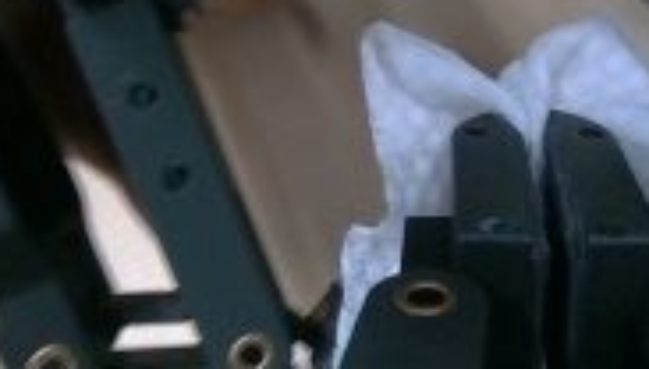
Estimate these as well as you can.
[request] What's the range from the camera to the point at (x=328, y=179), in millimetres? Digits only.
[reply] 164
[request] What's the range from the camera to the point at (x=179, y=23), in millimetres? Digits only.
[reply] 97
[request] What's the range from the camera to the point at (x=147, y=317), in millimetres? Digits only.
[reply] 100
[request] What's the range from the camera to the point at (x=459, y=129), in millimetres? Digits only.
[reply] 85
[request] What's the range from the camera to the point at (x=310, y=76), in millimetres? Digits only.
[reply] 178
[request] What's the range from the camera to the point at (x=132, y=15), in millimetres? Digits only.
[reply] 92
